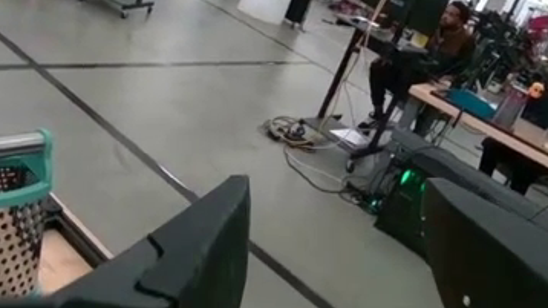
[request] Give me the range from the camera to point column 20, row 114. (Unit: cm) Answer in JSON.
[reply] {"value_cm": 293}
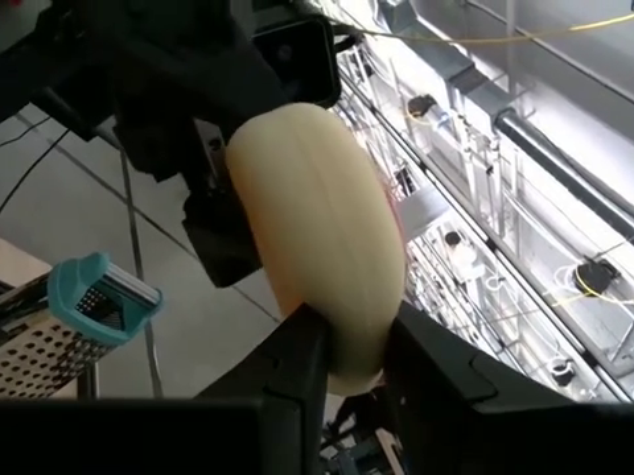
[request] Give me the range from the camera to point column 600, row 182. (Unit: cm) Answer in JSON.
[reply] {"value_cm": 335}
